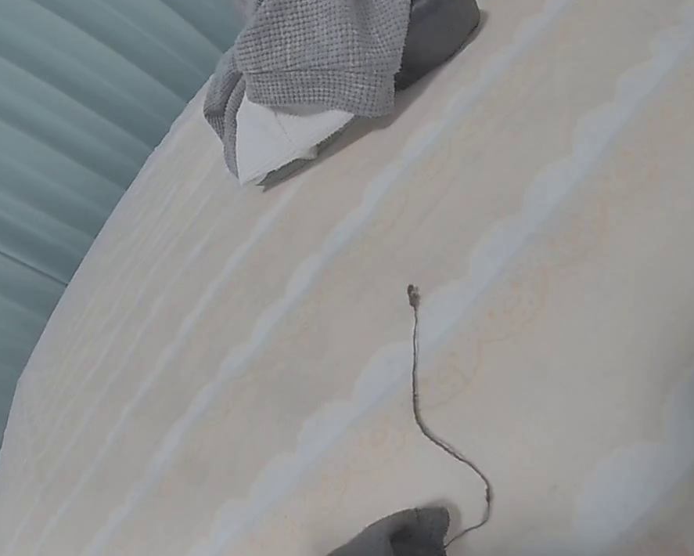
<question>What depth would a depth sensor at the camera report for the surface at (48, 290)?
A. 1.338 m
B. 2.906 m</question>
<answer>A. 1.338 m</answer>
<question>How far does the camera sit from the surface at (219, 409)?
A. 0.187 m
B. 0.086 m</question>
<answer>A. 0.187 m</answer>
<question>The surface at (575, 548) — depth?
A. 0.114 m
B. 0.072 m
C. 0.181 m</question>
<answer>B. 0.072 m</answer>
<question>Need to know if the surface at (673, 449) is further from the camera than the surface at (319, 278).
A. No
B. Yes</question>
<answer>A. No</answer>
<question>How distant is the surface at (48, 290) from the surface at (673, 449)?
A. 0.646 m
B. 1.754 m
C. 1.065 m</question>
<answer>B. 1.754 m</answer>
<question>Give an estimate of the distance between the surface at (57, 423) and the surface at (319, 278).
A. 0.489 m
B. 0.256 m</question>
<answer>A. 0.489 m</answer>
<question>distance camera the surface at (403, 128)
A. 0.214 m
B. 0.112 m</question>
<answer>A. 0.214 m</answer>
